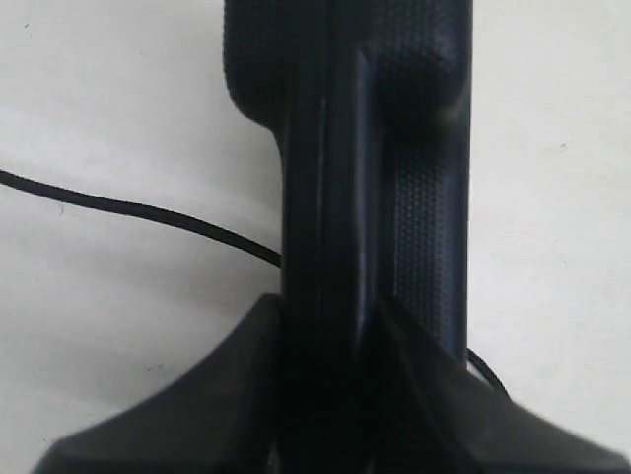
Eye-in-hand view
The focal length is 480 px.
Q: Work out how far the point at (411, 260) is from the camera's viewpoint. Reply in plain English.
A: Its depth is about 13.7 cm.
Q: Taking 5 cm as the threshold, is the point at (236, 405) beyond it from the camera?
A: Yes.
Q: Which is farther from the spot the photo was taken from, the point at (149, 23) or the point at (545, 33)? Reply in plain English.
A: It would be the point at (545, 33).
